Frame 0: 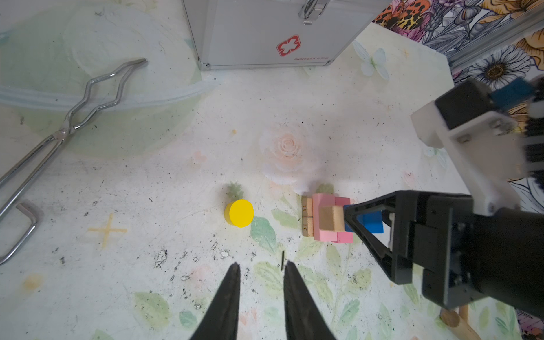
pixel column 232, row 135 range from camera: 27 cm
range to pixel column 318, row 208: 27 cm
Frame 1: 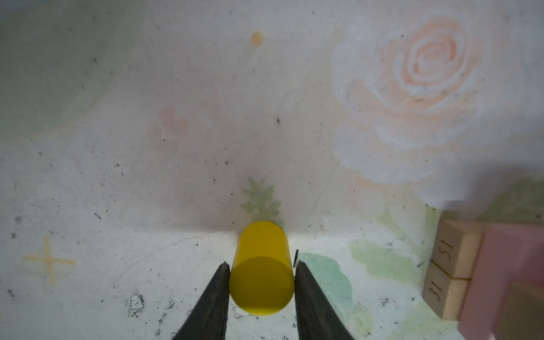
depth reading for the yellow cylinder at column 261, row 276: 9 cm
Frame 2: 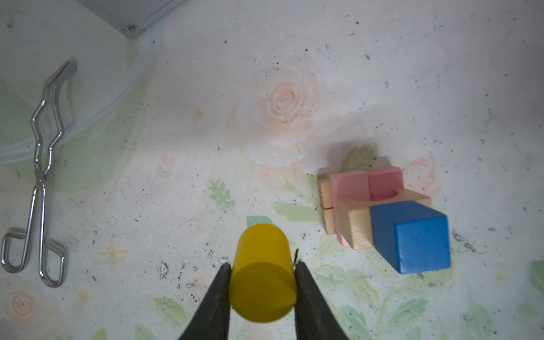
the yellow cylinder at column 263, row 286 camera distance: 8 cm
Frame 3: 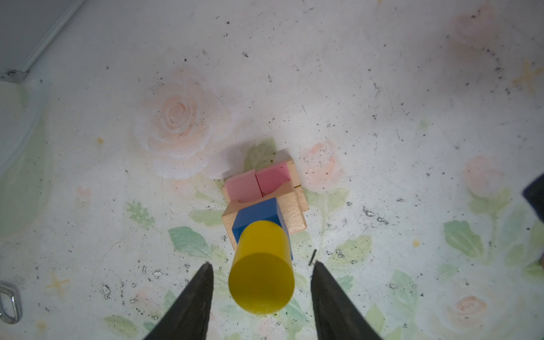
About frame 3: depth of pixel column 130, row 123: 19 cm
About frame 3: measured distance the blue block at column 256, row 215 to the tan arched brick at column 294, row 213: 4 cm
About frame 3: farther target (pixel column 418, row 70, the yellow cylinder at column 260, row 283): pixel column 418, row 70
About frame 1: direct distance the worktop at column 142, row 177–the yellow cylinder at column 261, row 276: 8 cm
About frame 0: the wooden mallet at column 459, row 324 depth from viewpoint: 35 cm
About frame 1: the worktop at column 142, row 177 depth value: 11 cm
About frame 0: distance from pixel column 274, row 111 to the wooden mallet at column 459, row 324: 46 cm
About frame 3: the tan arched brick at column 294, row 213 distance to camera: 15 cm
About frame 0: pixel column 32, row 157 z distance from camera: 18 cm
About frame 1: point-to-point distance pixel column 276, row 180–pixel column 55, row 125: 13 cm
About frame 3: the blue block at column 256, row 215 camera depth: 12 cm
